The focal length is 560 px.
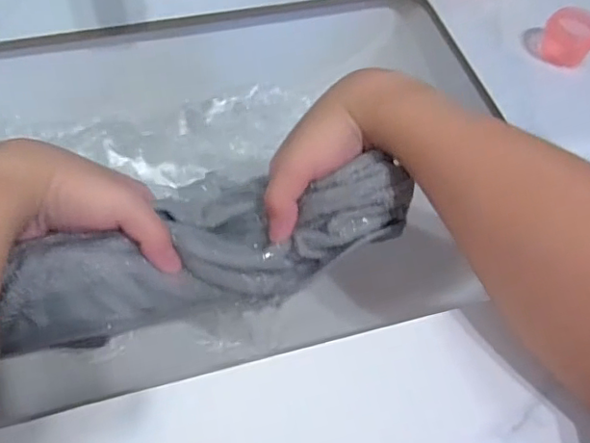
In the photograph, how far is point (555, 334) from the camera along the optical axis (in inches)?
11.07

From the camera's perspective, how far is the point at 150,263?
35.8 centimetres

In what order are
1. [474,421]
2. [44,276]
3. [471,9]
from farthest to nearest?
[471,9] > [44,276] > [474,421]

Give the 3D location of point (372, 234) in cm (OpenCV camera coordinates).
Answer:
(5.2, 0.9, 37.0)

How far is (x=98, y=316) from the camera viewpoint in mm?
345

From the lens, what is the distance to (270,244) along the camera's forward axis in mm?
382

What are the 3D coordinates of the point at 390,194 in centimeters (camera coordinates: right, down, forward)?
(6.2, -1.8, 36.1)

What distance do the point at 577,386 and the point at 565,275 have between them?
0.06m

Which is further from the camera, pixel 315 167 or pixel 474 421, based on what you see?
pixel 315 167

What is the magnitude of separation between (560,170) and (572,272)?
0.05 m

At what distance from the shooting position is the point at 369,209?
0.36m

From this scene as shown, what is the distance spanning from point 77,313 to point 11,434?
0.08 meters

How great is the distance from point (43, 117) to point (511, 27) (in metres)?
0.42

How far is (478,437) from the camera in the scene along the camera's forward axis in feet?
0.96

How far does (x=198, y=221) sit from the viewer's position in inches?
15.14

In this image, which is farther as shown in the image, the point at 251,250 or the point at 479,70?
the point at 479,70

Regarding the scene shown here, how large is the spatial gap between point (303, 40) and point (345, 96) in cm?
20.6

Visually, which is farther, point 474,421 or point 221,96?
point 221,96

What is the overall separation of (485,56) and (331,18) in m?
0.16

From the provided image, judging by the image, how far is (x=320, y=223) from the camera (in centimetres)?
37.1

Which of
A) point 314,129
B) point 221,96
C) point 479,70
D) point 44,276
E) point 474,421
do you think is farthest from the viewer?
point 221,96

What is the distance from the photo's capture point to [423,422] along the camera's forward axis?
0.978 feet

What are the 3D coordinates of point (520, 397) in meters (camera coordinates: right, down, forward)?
(0.123, 0.096, 0.303)
